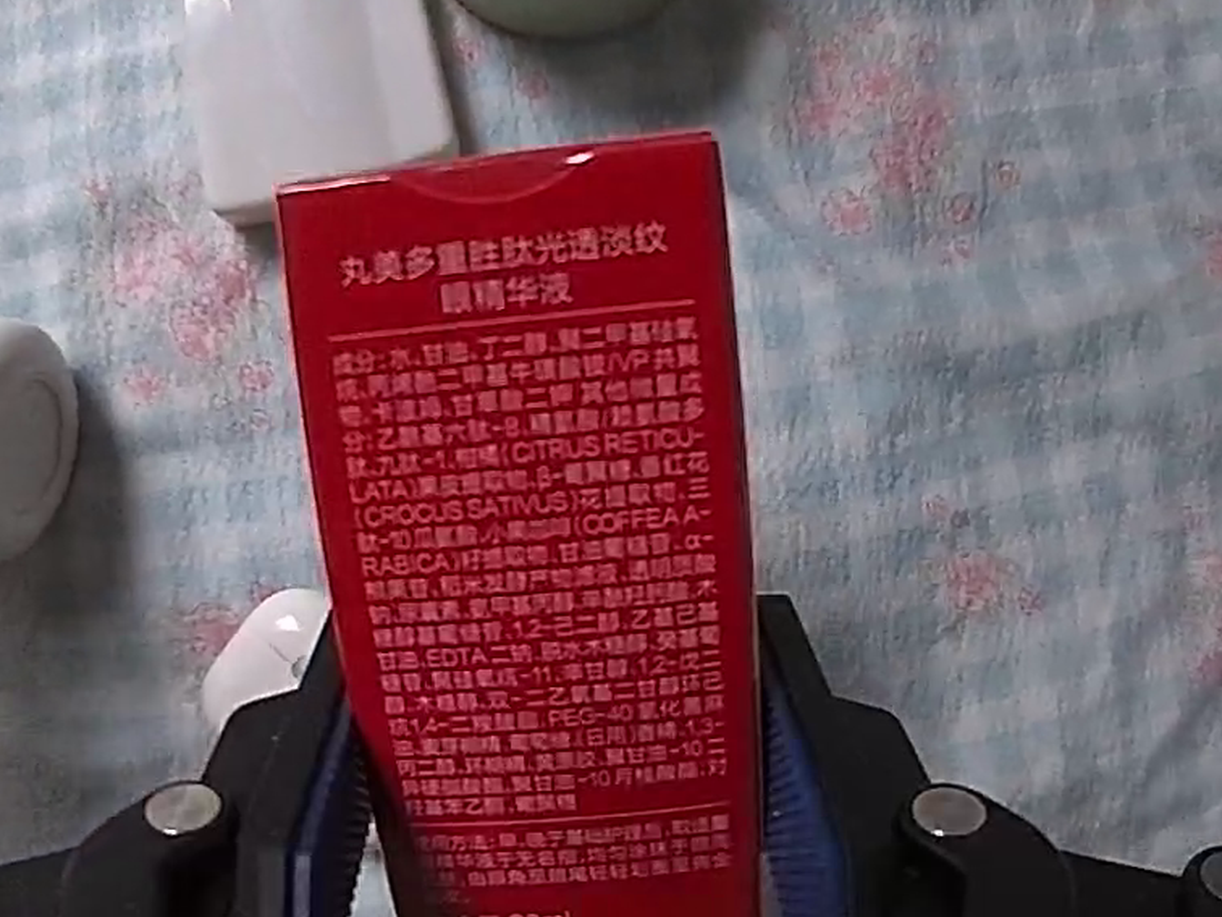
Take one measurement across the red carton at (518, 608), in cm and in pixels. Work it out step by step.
Real size ≈ 4.0 cm
Endpoints: (337, 630), (751, 580)
Apparent size = √((751 − 337)² + (630 − 580)²) = 417 px
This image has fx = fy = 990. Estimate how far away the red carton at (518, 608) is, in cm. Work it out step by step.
Depth = focal length × real size ÷ apparent size = 990 × 4.0 ÷ 417 = 9.5 cm
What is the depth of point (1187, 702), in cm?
21.2
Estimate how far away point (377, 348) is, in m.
0.09
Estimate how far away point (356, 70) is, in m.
0.22
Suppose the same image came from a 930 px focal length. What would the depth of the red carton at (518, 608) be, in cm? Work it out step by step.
Depth = focal length × real size ÷ apparent size = 930 × 4.0 ÷ 417 = 8.9 cm
